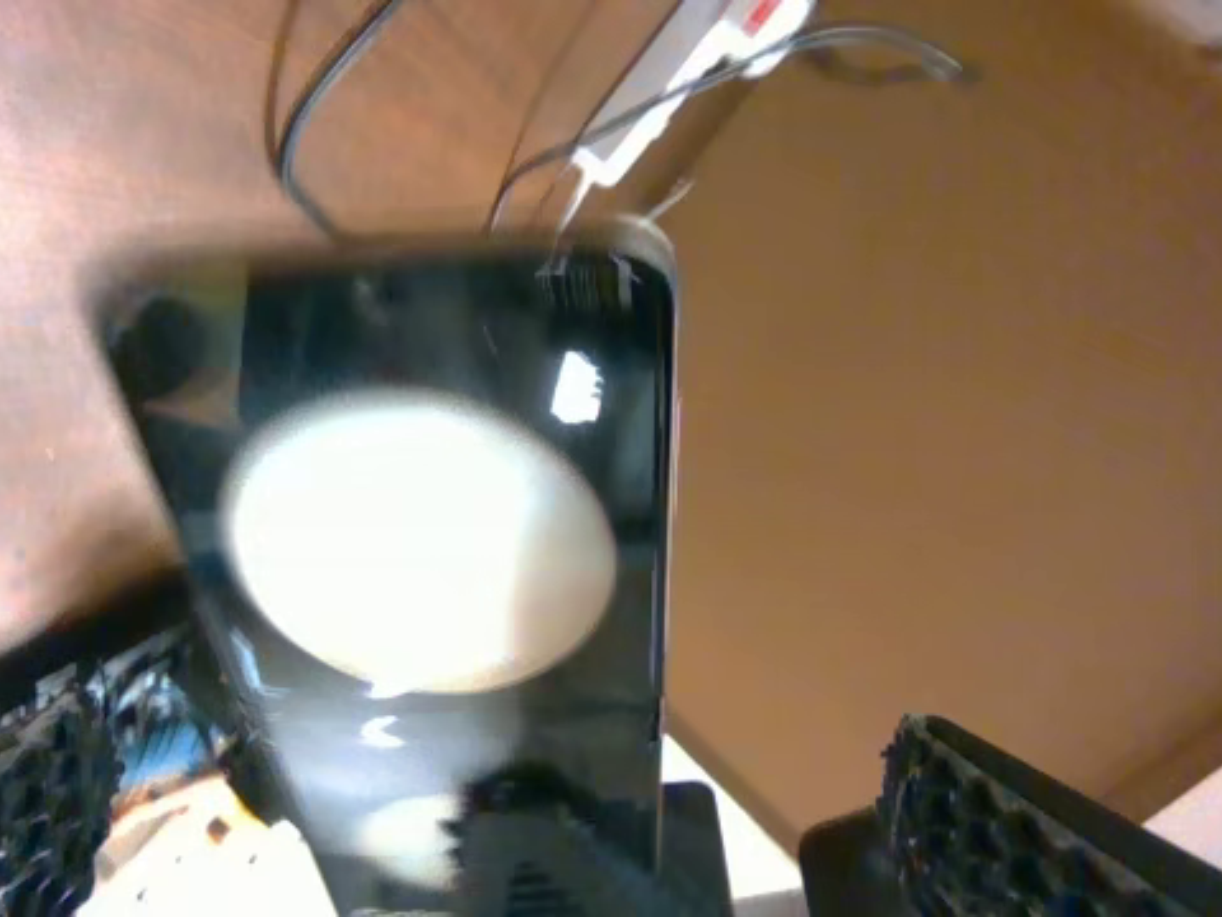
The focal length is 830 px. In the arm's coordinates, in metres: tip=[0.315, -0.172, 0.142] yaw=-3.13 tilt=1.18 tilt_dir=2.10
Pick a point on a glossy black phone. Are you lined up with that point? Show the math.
Glossy black phone: at (441, 513)
Going straight down, the gripper lands at: (137, 425)
Gap right in the image ≈ 0.017 m
Gap up in the image ≈ -0.015 m
Image right, in the arm's axes = (cos(yaw), sin(yaw)) = (cos(-3.13), sin(-3.13)) = (-1.000, -0.012)
Image up, in the arm's axes = (-sin(yaw), cos(yaw)) = (0.012, -1.000)
Move = gap right · image right + gap up · image up = 0.017 · (-1.000, -0.012) + (-0.015) · (0.012, -1.000) = (-0.017, 0.015) m
Target = tip + move = (0.315, -0.172) + (-0.017, 0.015) = (0.298, -0.157) m
Distance to move = √((-0.017)² + 0.015²) = 0.023 m
Lined up (within 0.02 m)? 0.023 ≥ 0.02, so no
